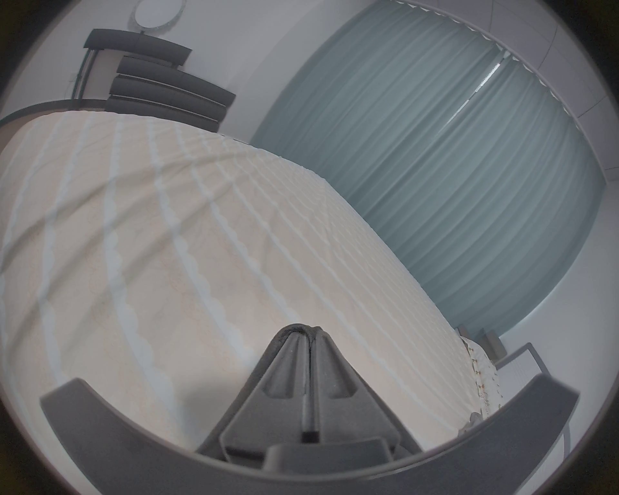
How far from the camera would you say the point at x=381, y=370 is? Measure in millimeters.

221 mm

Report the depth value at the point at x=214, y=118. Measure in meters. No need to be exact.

1.33 m

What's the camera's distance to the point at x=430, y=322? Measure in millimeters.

564 mm

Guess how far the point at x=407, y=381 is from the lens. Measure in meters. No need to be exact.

0.24 m

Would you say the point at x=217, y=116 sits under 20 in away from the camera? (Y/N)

N

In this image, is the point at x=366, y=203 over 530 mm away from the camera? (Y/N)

Y

